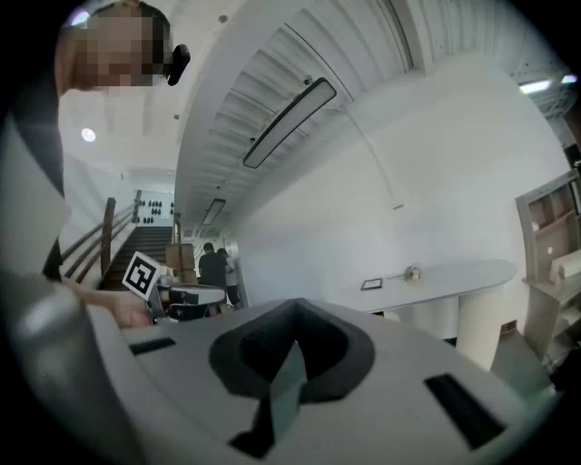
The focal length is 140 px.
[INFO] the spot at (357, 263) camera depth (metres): 1.22
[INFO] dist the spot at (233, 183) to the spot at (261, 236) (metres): 1.15
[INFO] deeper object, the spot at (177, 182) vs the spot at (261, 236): spot at (261, 236)
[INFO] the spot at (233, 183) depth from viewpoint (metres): 2.41
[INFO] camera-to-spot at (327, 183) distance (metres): 1.47
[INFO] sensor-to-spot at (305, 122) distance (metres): 1.45
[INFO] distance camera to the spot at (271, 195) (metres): 2.20
